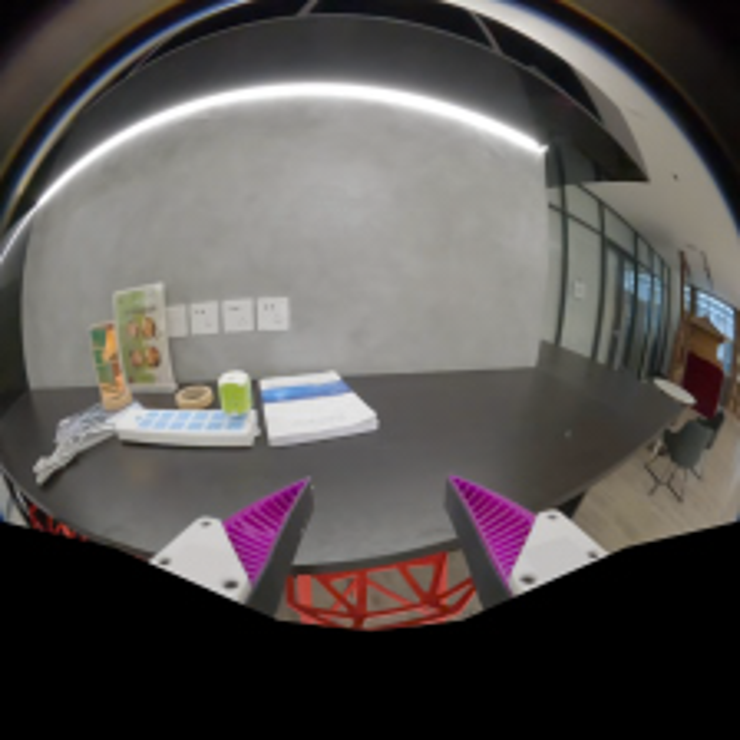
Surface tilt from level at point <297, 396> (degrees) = 0°
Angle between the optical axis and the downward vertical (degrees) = 71°
